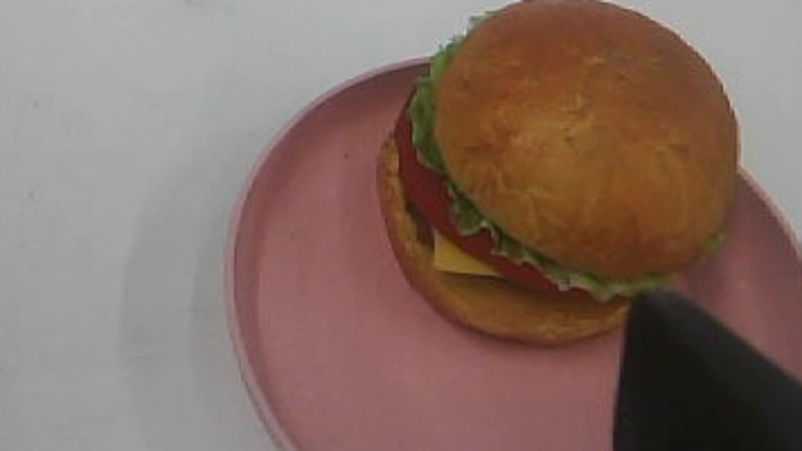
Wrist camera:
**Question:** How far do the fingertips need to slide left or right to match up with the pink plate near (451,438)? No need to be exact. Reply in plain English.
**Answer:** Just about 2 inches right.

**Question:** With respect to the gripper, is the burger located on the left or on the right? Reply in plain English.
**Answer:** From what I can see, right.

**Question:** Where along the depth axis is the burger, counting from the camera? No need to be exact. Reply in plain English.
**Answer:** The depth is 13 inches.

